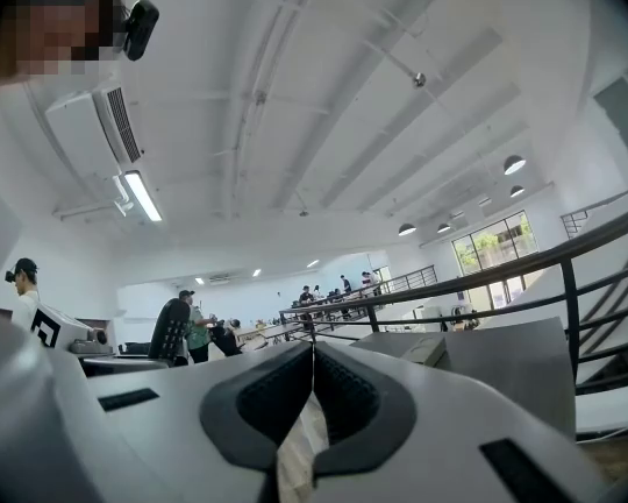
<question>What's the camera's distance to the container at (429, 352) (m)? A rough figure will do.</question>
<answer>It's roughly 0.59 meters from the lens.</answer>
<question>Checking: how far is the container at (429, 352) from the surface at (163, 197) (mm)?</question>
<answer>I get 4484 millimeters.</answer>
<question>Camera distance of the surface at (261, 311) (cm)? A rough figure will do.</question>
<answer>Roughly 581 centimeters from the viewpoint.</answer>
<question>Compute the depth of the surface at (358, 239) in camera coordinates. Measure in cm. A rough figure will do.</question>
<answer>About 575 centimeters.</answer>
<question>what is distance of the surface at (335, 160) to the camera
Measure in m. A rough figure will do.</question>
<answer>The camera is 3.76 meters from the surface at (335, 160).</answer>
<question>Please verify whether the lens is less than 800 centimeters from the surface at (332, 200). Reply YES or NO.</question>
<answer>YES</answer>
